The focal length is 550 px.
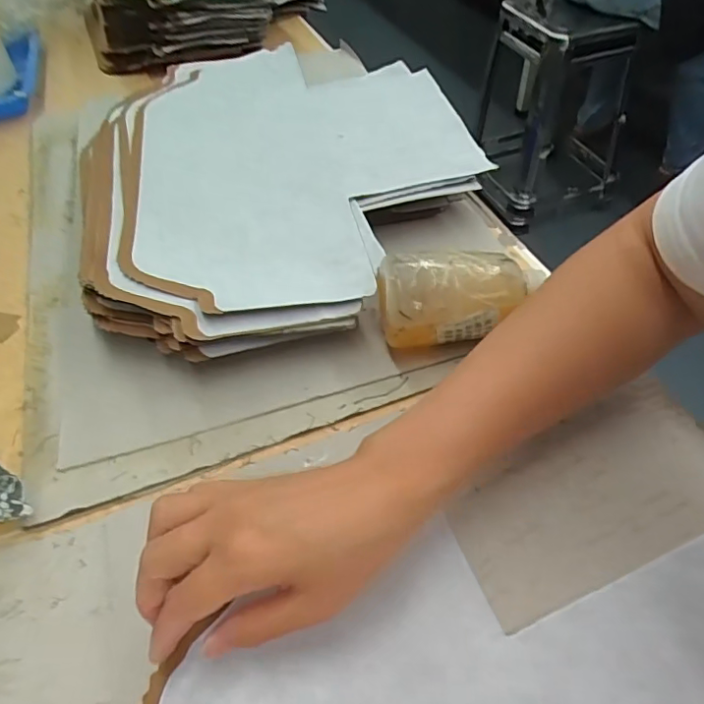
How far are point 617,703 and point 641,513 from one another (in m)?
0.102

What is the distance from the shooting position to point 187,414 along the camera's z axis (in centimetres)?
38.0

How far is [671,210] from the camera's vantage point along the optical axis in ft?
0.906

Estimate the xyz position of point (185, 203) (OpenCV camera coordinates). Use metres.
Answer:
(-0.140, -0.125, 0.462)

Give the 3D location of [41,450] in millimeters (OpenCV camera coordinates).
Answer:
(-210, 67, 373)

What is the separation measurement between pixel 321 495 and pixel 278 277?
194 millimetres

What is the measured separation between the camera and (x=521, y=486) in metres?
0.333

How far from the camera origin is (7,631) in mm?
303

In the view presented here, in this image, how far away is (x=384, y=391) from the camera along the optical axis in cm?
38.2

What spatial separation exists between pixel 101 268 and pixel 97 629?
0.246m

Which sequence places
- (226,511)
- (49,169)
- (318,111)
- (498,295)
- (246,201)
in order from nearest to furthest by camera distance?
(226,511), (498,295), (246,201), (318,111), (49,169)

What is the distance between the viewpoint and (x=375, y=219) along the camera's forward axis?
493mm

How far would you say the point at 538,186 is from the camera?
1.541m

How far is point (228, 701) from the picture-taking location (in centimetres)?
27.3

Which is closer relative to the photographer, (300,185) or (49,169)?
(300,185)

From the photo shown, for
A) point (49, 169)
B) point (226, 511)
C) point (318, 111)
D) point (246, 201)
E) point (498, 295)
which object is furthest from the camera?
point (49, 169)

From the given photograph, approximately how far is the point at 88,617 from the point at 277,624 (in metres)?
0.121

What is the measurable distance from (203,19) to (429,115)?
1.196 feet

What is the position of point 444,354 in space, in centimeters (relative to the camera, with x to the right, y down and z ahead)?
(6.6, 0.2, 39.4)

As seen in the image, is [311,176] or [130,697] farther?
[311,176]

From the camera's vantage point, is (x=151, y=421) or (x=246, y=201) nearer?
(x=151, y=421)

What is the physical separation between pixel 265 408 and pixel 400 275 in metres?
0.129

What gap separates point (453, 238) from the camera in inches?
19.03
